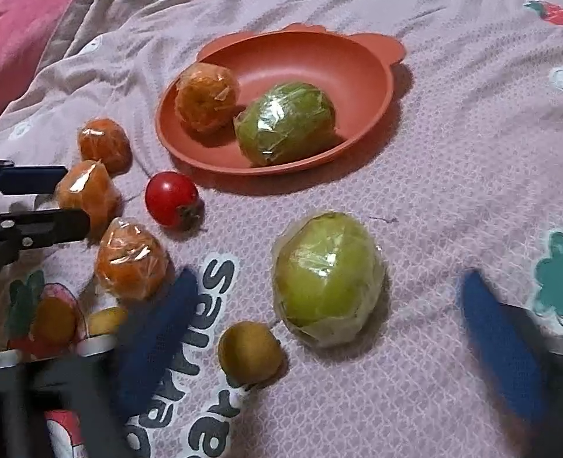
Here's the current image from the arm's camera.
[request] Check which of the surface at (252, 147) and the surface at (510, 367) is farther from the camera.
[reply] surface at (252, 147)
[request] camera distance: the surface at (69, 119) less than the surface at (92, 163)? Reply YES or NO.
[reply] NO.
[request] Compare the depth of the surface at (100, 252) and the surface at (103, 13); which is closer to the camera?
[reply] surface at (100, 252)
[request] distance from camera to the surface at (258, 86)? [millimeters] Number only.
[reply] 238
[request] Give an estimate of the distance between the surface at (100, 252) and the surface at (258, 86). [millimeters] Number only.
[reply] 154
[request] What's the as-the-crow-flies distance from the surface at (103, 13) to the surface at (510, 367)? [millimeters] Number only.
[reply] 528
